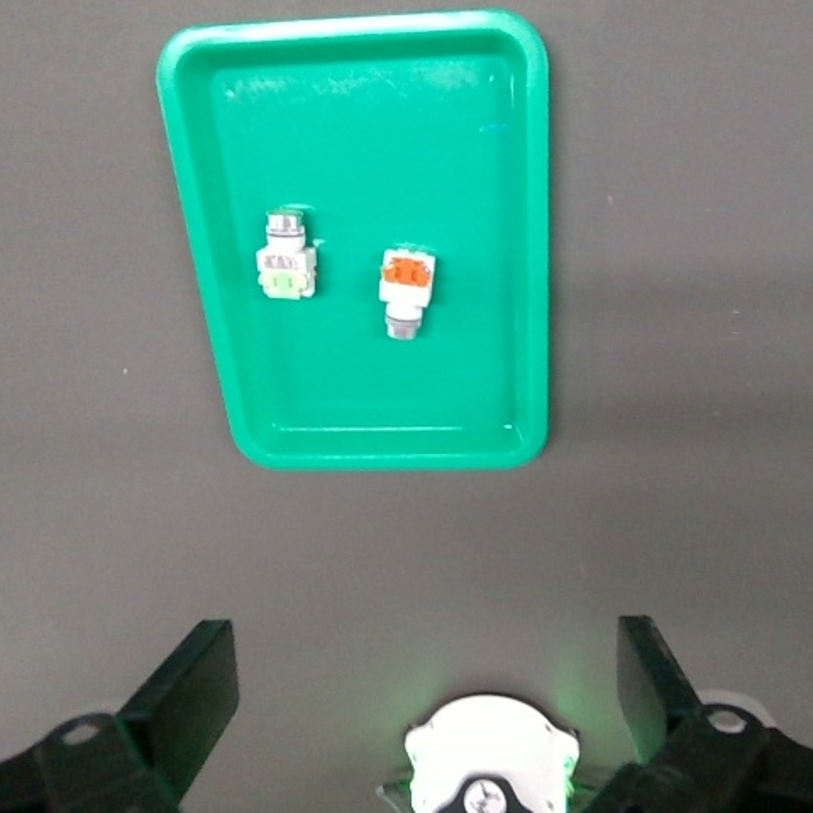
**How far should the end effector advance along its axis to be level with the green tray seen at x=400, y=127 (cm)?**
33.1

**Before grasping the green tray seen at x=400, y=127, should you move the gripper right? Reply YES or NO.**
NO.

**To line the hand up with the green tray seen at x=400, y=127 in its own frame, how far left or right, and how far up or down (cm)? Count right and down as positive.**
-4.1, -24.1

